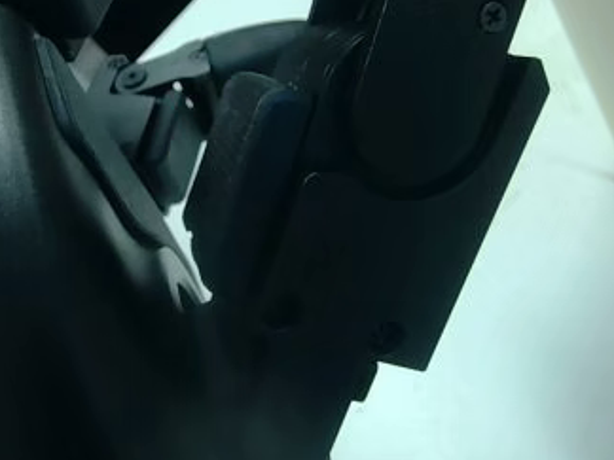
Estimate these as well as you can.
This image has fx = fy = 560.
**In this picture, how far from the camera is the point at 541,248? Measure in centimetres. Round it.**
21 centimetres

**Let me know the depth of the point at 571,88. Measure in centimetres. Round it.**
23 centimetres

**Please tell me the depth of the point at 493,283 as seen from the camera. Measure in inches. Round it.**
8 inches

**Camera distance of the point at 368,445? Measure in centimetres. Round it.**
21 centimetres

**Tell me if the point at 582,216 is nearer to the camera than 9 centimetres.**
no

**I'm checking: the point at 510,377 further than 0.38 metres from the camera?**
no

